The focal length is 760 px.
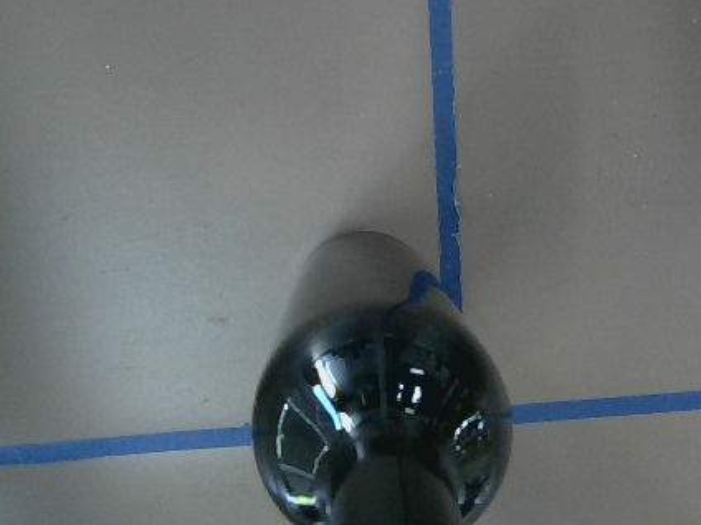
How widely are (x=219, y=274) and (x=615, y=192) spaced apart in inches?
7.29

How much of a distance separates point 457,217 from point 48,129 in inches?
7.29

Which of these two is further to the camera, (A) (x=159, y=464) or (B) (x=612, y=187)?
(A) (x=159, y=464)

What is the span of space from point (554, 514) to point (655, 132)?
0.191 meters

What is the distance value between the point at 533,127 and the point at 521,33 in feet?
0.134

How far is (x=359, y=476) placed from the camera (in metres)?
0.172

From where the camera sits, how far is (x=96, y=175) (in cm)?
34.3

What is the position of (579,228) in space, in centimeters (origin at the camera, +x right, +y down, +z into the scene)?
(10.5, -1.6, 34.9)

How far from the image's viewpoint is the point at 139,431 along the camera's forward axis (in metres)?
0.367

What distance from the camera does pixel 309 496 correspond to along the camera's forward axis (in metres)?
0.196

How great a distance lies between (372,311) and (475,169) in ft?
0.494

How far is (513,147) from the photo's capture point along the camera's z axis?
342mm

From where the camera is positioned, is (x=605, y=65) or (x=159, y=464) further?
(x=159, y=464)

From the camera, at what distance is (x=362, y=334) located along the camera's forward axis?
0.205m

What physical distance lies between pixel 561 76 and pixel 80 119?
212 millimetres

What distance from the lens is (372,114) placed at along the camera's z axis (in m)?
0.339

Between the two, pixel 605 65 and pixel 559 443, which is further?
pixel 559 443

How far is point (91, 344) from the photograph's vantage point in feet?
1.176

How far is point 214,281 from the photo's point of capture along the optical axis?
0.353 meters

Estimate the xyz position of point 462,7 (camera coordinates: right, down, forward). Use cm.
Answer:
(4.8, -11.0, 33.0)

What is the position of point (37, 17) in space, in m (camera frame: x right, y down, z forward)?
(-0.134, -0.105, 0.330)
